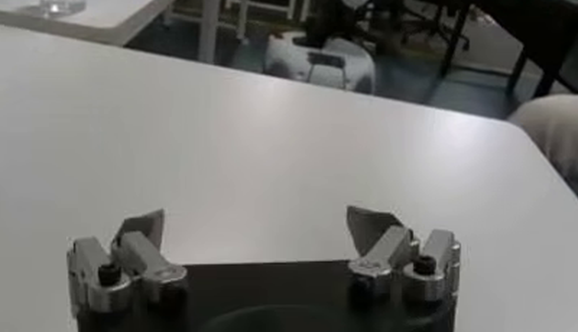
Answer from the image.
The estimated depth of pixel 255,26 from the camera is 347.9 centimeters.
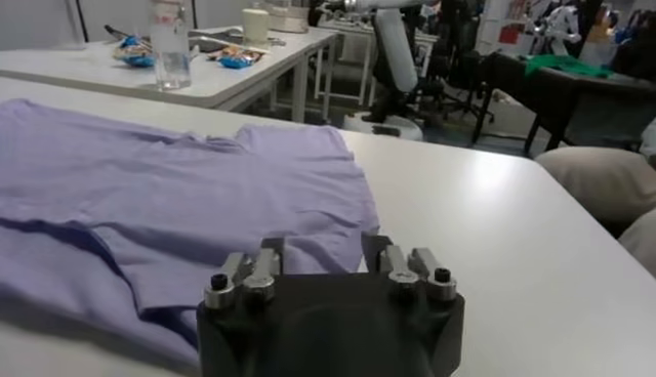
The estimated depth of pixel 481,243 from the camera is 32.9 centimeters.
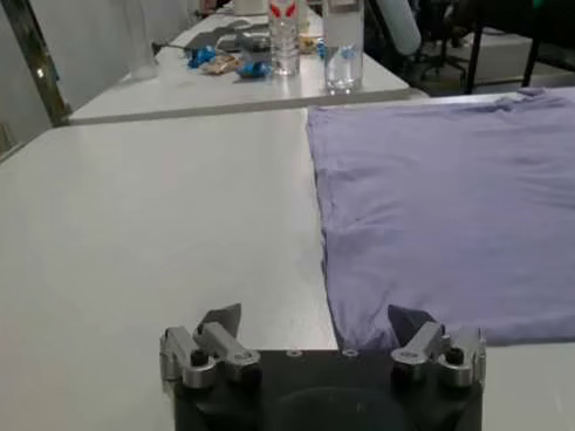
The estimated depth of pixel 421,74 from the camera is 371.0 centimeters.
